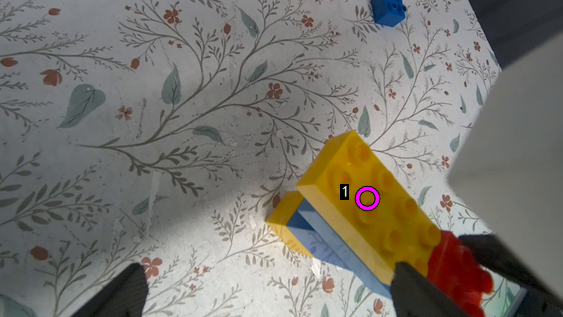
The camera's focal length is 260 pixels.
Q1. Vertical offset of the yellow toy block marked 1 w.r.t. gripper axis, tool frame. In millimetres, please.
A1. 11 mm up

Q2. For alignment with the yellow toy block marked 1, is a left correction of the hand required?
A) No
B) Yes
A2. A) No

